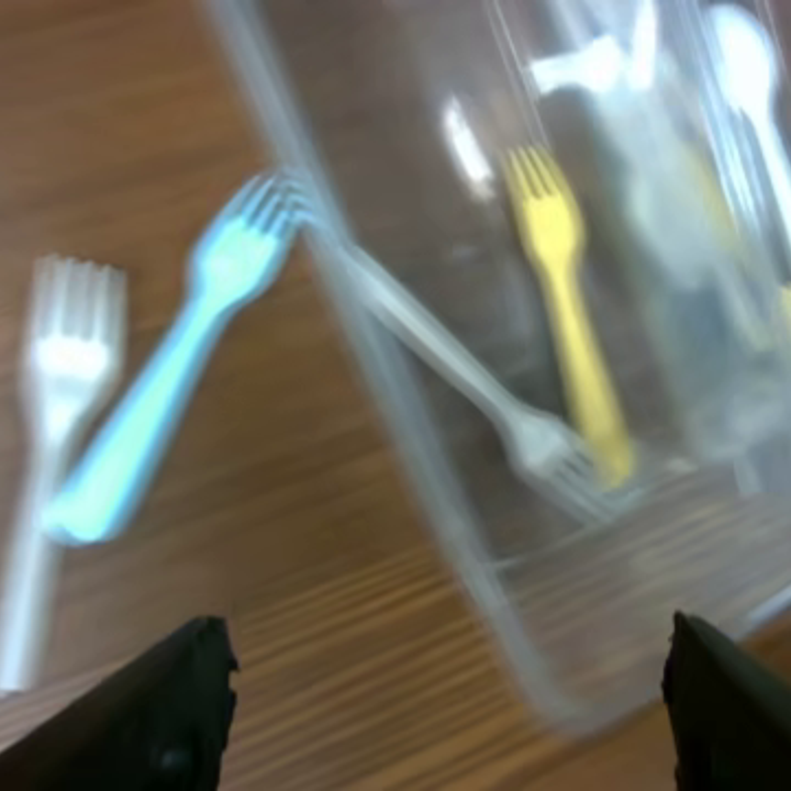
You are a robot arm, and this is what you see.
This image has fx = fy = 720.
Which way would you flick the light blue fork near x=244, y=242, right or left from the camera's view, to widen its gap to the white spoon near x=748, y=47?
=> left
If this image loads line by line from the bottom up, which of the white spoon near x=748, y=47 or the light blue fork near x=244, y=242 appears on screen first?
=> the light blue fork
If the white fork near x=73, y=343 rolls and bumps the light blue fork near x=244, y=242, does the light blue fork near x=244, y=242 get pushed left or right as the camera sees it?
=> right
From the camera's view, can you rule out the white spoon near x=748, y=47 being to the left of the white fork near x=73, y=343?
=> yes
